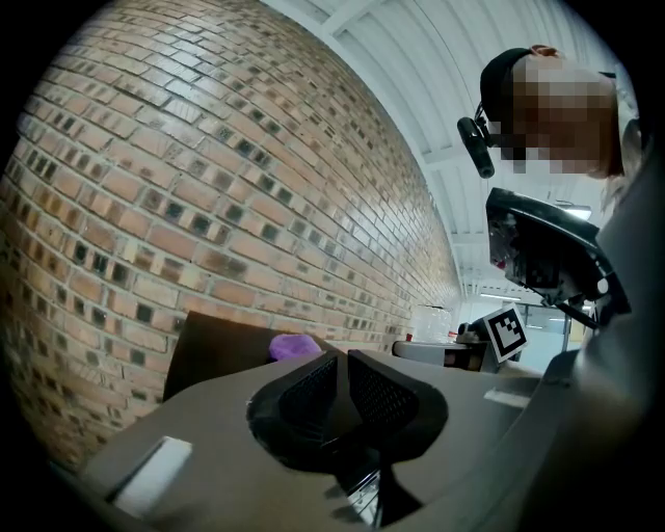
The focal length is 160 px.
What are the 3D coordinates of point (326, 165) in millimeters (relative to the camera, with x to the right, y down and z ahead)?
(-38, -377, 522)

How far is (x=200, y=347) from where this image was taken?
0.180 m

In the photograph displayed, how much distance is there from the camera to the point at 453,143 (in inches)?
44.51

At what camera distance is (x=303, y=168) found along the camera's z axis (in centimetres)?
46.3

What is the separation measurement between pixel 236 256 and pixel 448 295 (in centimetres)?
289.0

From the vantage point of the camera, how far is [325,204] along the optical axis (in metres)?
0.534

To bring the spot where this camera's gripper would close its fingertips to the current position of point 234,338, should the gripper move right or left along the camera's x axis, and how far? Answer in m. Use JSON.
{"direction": "left", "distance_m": 0.219}

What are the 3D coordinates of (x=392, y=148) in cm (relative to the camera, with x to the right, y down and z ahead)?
(35.6, -76.9, 83.6)

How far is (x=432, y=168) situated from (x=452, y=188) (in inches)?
23.50

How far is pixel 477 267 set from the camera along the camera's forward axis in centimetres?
313.1

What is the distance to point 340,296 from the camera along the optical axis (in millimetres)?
610

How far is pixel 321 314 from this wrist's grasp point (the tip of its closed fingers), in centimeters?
46.3

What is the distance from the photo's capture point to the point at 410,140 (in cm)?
104.9

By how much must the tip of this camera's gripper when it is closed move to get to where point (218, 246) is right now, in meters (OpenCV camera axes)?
(-0.296, -0.103, 0.218)

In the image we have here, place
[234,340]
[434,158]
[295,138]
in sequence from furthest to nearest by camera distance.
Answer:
[434,158] > [295,138] > [234,340]

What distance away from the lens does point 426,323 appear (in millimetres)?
828

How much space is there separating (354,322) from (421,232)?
0.948 m

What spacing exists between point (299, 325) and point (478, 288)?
4939mm

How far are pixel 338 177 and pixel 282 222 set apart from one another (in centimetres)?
30.6

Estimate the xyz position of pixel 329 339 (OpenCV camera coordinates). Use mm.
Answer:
(-28, 286, 586)

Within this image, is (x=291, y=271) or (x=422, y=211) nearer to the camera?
(x=291, y=271)

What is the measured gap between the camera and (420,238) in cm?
116.5

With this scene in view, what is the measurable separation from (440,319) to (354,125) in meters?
1.147

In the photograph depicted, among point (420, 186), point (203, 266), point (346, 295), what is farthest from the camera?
point (420, 186)

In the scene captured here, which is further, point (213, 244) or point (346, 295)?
point (346, 295)

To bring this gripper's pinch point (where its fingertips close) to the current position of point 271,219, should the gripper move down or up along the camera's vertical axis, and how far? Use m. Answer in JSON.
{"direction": "up", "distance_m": 0.187}
